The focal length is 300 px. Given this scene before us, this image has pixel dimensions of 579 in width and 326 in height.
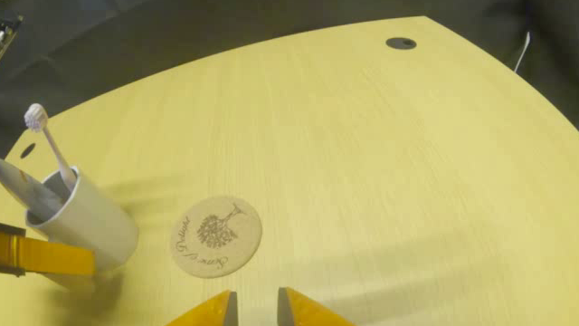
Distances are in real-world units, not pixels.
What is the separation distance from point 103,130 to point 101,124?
0.034m

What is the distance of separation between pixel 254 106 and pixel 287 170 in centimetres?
15.3

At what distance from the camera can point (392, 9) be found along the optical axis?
0.511 m

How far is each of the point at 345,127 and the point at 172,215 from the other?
8.93 inches

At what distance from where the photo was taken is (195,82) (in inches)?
20.16

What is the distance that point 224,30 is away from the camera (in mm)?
539

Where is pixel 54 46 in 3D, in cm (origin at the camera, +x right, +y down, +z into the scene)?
(-56.2, -33.7, 48.5)

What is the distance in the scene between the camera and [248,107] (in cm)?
41.3

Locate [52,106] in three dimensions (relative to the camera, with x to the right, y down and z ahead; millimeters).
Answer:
(-662, -191, 606)

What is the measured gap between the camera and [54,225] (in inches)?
7.01

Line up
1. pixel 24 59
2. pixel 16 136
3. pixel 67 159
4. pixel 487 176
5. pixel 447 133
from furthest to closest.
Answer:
pixel 16 136
pixel 24 59
pixel 67 159
pixel 447 133
pixel 487 176

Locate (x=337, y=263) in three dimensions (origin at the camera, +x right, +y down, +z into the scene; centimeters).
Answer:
(4.1, 9.1, 22.0)

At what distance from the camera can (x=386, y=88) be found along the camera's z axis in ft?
1.242

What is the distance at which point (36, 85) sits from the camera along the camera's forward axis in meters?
0.542

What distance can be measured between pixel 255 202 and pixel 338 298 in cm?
13.2

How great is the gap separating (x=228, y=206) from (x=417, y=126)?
23.4cm

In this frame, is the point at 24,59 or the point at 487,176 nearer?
the point at 487,176

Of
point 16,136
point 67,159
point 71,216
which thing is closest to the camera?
point 71,216

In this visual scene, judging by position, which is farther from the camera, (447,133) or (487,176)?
(447,133)

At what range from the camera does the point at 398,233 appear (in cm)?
22.9

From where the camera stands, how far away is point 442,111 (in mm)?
320

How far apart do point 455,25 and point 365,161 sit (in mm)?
523

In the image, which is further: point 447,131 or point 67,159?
point 67,159
